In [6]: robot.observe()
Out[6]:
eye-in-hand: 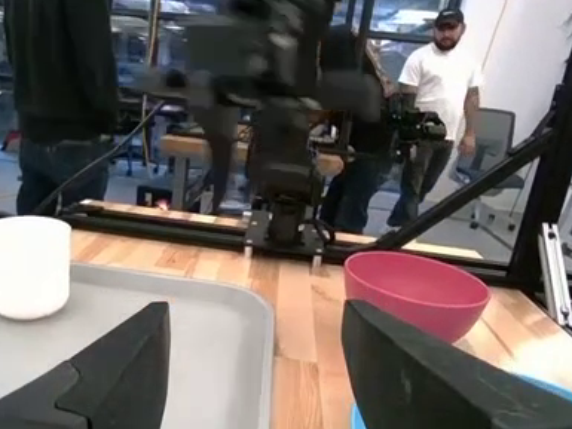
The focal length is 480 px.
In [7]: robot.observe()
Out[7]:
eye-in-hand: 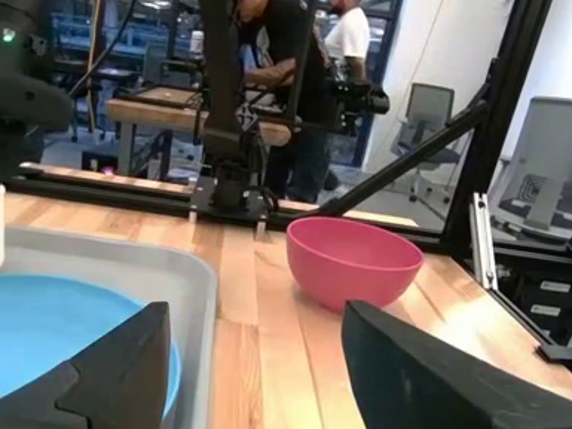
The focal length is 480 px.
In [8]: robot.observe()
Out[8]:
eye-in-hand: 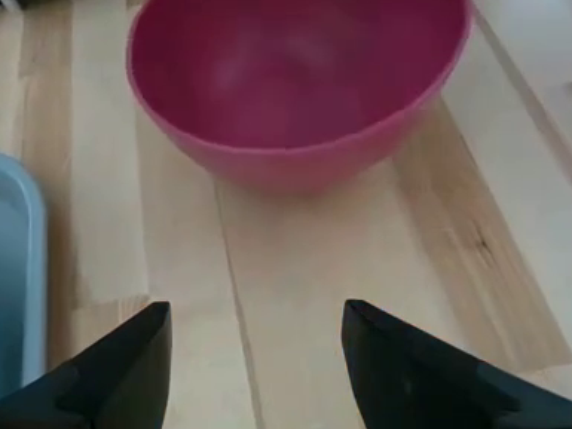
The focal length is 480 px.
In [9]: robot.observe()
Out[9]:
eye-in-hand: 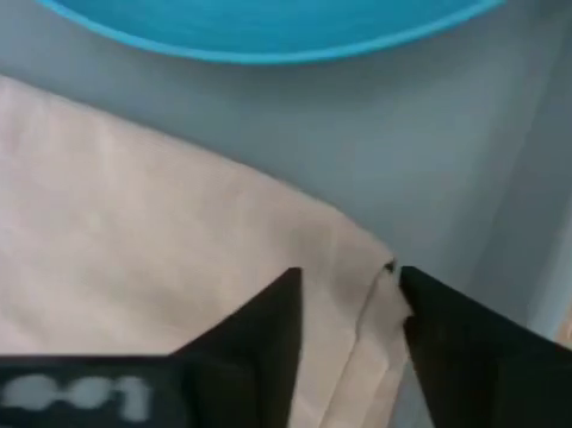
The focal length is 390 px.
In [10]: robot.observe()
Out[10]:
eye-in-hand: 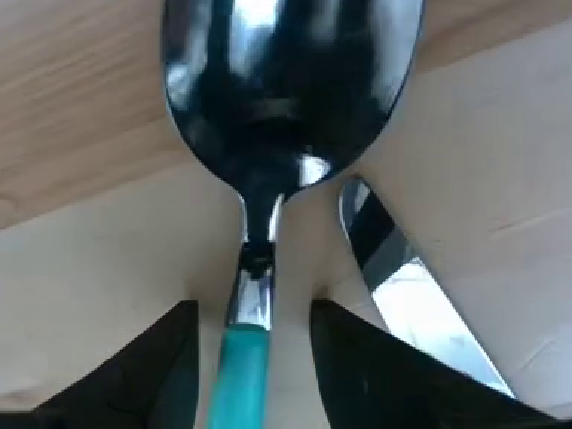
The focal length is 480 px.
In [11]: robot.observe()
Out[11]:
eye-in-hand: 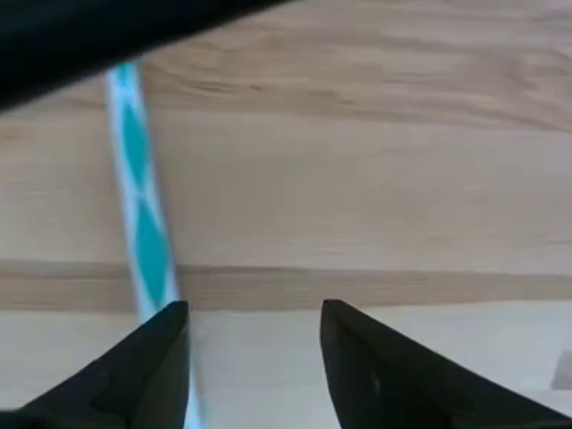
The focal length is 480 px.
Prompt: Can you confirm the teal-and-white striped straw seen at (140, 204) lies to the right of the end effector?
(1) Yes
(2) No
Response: 2

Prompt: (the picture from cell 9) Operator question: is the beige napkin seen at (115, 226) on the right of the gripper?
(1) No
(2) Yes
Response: 1

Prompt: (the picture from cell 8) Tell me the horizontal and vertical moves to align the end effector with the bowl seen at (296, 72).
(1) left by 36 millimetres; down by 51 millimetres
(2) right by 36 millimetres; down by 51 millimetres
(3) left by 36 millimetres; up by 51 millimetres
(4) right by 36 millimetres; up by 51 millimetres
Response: 4

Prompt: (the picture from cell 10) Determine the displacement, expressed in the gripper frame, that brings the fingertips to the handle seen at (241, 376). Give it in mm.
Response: Left by 5 millimetres; down by 7 millimetres; back by 10 millimetres

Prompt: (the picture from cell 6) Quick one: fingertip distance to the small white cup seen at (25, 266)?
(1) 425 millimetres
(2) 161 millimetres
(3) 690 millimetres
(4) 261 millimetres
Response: 1

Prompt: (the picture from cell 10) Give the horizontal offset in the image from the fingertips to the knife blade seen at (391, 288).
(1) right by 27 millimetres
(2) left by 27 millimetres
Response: 1

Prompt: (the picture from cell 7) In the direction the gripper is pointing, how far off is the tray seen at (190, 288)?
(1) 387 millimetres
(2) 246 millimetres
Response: 1

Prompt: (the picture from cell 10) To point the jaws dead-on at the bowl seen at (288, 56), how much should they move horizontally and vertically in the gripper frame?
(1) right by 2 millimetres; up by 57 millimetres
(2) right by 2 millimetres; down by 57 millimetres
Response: 1

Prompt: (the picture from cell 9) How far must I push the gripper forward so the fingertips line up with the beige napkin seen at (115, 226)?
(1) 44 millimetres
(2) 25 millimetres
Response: 2

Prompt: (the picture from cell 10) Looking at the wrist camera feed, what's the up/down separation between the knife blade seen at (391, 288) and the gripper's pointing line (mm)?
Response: Up by 10 millimetres

